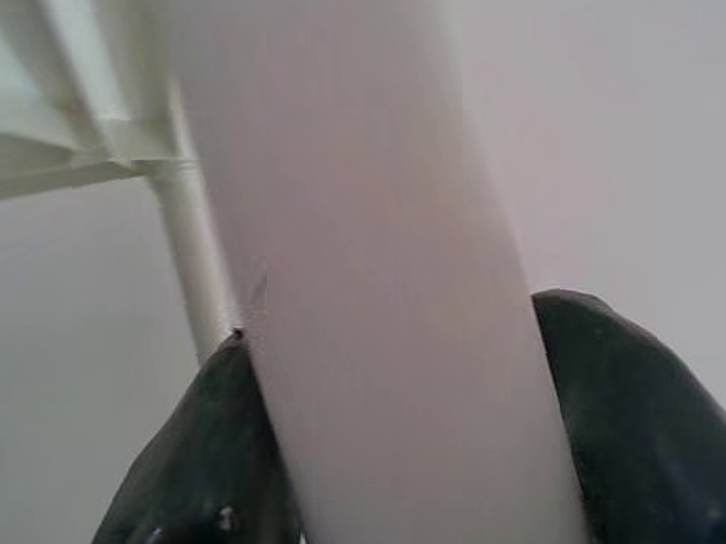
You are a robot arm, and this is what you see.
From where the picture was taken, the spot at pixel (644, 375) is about 6.5 cm away.
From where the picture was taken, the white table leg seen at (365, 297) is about 6.5 cm away.
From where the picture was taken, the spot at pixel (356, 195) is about 6.6 cm away.
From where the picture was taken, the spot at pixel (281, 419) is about 6.8 cm away.
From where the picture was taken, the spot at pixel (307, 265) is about 6.7 cm away.
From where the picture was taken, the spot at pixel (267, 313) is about 6.9 cm away.
